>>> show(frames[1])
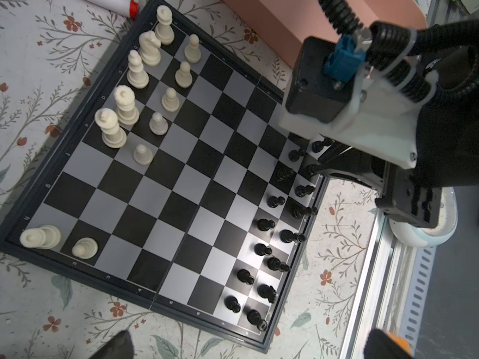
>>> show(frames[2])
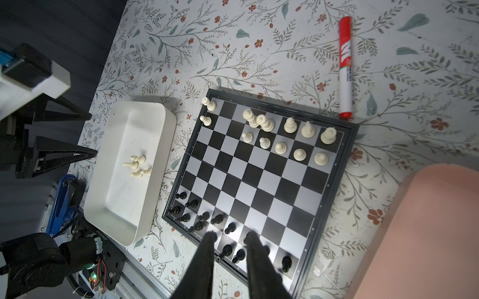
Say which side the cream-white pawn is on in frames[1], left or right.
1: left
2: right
1
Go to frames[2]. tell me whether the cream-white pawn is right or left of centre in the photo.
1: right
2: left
1
